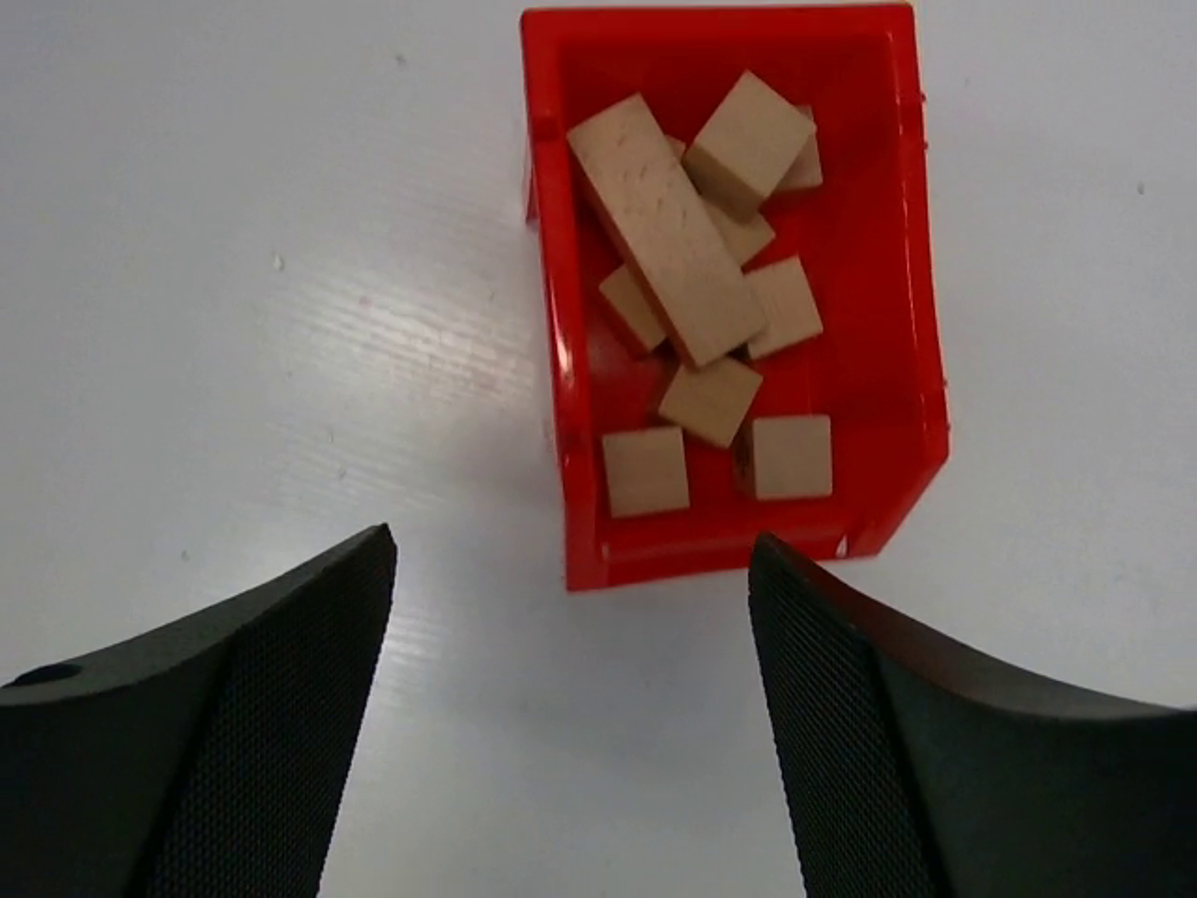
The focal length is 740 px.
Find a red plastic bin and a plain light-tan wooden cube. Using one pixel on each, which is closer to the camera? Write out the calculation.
Red plastic bin: pixel (846, 60), depth ≈ 23.1 cm
Plain light-tan wooden cube: pixel (642, 459), depth ≈ 26.2 cm
Comparison: 23.1 < 26.2
Closer to the camera: red plastic bin
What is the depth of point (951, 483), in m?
0.310
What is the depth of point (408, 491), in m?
0.284
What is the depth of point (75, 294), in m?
0.267
